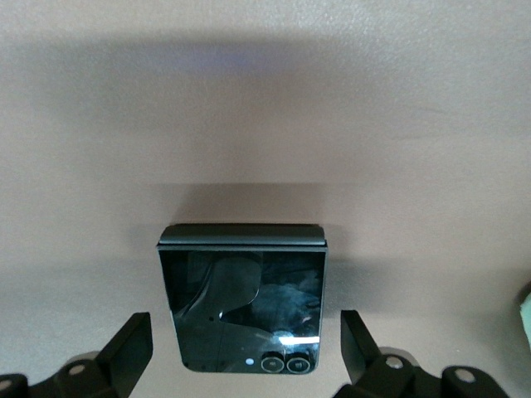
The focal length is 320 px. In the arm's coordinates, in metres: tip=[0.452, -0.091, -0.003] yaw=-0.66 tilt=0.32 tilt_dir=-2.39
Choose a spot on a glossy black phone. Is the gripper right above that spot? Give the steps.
Glossy black phone: at (241, 298)
Spot straight below the gripper: (246, 317)
Error right in the image ~ -0.001 m
Error up in the image ~ 0.021 m
Image right, in the arm's axes = (cos(yaw), sin(yaw)) = (cos(-0.66), sin(-0.66)) = (0.790, -0.613)
Image up, in the arm's axes = (-sin(yaw), cos(yaw)) = (0.613, 0.790)
Move = error right * image right + error up * image up = -0.001 * (0.790, -0.613) + 0.021 * (0.613, 0.790) = (0.012, 0.017) m
Target = tip + move = (0.452, -0.091) + (0.012, 0.017) = (0.464, -0.074) m
Distance to move = sqrt(0.012**2 + 0.017**2) = 0.021 m
Lined up (within 0.02 m)? 0.021 >= 0.02, so no
